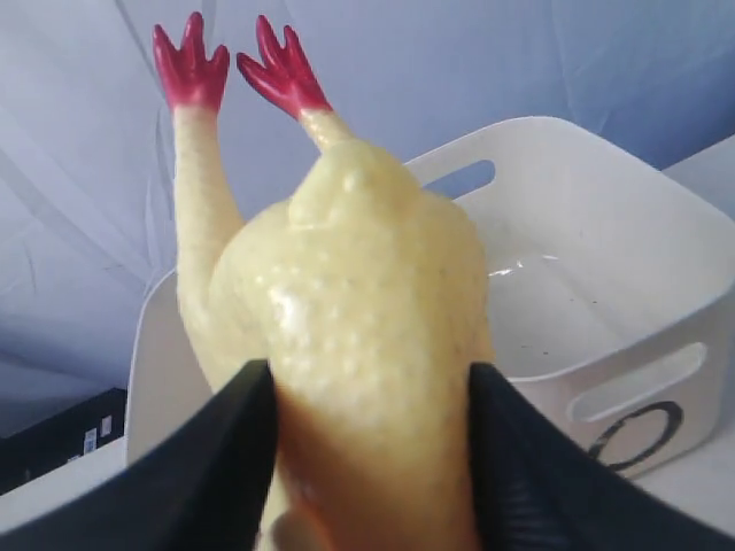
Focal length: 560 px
please estimate depth for the surface at [469, 374]
In centimetres, please. Number only.
11.0
Is the surface at [409, 463] out past 24 cm from the camera? Return a boolean.
false
What's the depth to the surface at [123, 411] (centimetres)? Number only.
86.3
Which is nearer to the camera, would you say: the surface at [246, 474] or the surface at [489, 131]?
surface at [246, 474]
How far are the surface at [246, 474] and the surface at [533, 515] from each other (centimetres)? Number only.
4.5
Report the point-to-point distance between the surface at [489, 131] and the surface at [698, 357]. In centimetres, please. Number only.
25.0
